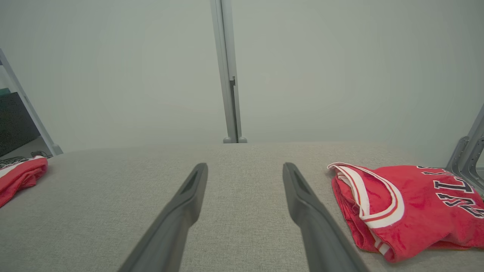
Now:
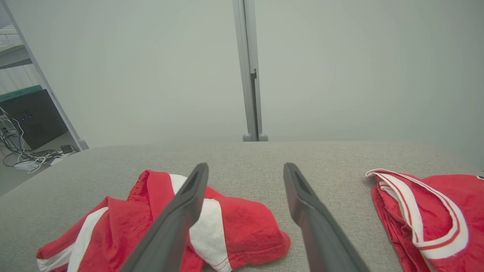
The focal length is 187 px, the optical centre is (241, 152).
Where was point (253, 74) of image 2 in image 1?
[232, 81]
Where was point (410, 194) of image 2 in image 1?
[361, 181]
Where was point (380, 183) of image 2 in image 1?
[338, 174]
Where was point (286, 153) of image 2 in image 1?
[262, 152]
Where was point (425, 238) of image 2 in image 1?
[370, 214]
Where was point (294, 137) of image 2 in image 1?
[271, 140]
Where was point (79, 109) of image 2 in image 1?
[54, 113]
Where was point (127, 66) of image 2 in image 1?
[107, 70]
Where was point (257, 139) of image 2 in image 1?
[237, 141]
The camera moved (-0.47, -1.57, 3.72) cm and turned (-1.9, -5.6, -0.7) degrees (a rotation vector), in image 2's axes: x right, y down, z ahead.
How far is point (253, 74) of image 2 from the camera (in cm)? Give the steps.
Match in image 1: (232, 81)
Lens distortion: small
Corrected for the turn = (232, 81) rotated by (1.9, 5.6, 0.7) degrees = (251, 74)
Parallax in x = 251 - 253 = -2 px, too small to triangulate
Depth by eye ≈ 69.5 cm
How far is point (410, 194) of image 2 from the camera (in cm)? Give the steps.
Match in image 1: (361, 181)
Lens distortion: too large to triangulate
Depth by eye ≈ 23.1 cm
